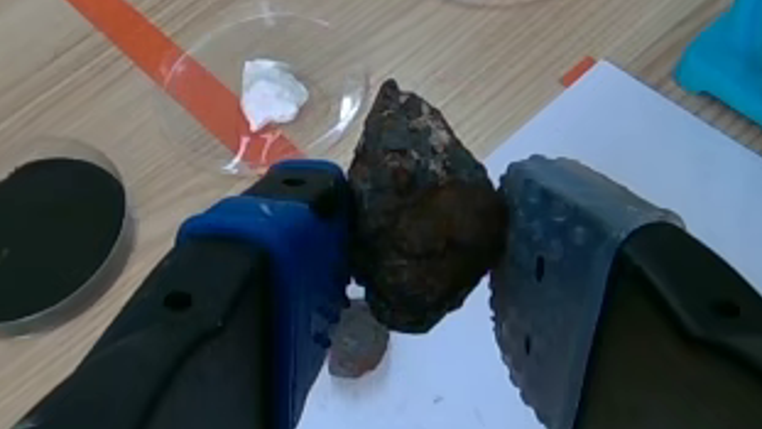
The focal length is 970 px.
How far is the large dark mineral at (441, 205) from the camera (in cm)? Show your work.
True size ≈ 2.0 cm
Endpoints: (357, 208), (504, 204)
Size in the image = √((504 - 357)² + (208 - 204)²) = 147 px
Distance from the camera = focal length × true size / size in the image = 970 × 2.0 / 147 = 13.2 cm
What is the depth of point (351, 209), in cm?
13.8
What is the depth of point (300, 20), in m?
0.437
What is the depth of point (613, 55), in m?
0.399
